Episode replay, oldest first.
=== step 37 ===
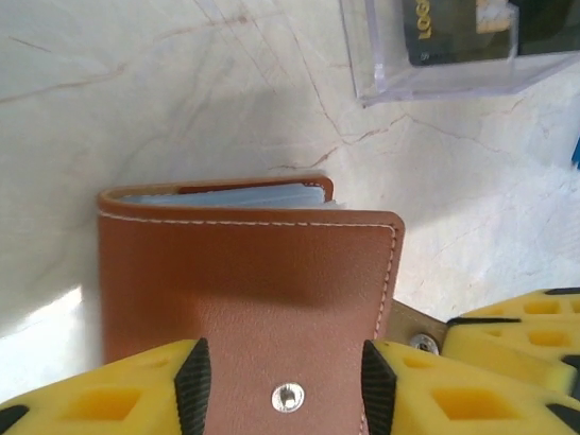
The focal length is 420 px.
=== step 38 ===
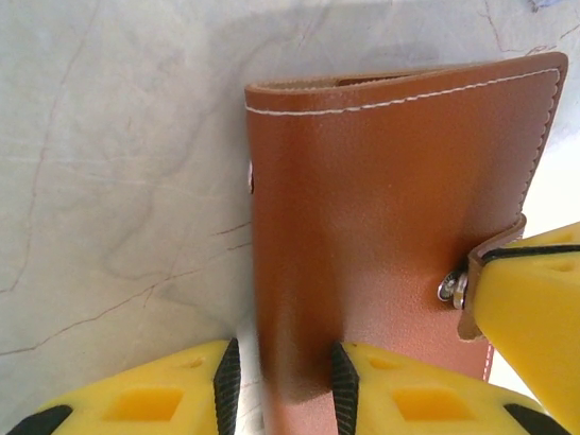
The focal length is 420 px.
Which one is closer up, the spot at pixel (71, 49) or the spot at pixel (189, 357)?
spot at pixel (71, 49)
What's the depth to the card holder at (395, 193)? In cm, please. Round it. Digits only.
8
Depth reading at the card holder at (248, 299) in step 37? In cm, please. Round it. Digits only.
10
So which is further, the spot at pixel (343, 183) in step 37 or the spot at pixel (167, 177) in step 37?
spot at pixel (343, 183) in step 37
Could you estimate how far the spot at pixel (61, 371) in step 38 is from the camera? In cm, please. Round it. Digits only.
7
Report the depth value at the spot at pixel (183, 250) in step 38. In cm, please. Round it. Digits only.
8
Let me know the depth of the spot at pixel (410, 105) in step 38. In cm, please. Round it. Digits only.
7
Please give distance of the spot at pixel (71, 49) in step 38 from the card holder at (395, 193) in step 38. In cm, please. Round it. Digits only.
6
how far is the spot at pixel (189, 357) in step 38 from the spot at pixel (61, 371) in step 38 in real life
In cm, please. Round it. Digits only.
2
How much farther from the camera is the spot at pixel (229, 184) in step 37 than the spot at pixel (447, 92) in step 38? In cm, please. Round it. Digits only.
5
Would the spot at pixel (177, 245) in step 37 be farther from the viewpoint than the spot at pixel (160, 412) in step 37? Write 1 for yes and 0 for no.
1
